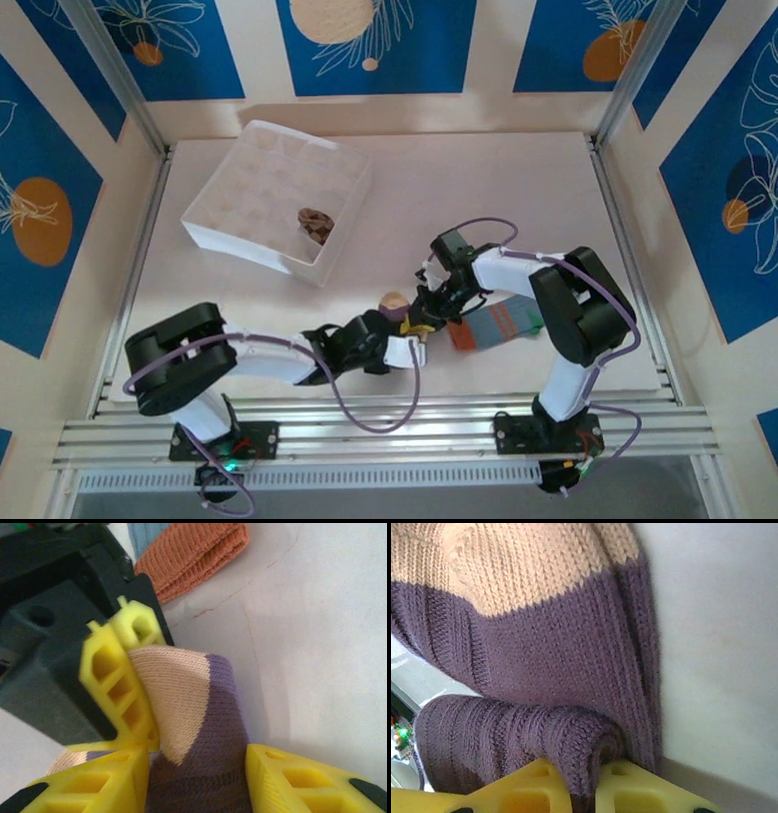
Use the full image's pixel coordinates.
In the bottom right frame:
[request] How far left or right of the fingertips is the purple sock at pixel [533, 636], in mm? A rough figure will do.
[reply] left 12
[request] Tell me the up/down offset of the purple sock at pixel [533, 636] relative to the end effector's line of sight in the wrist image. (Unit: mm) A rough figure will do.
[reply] up 43
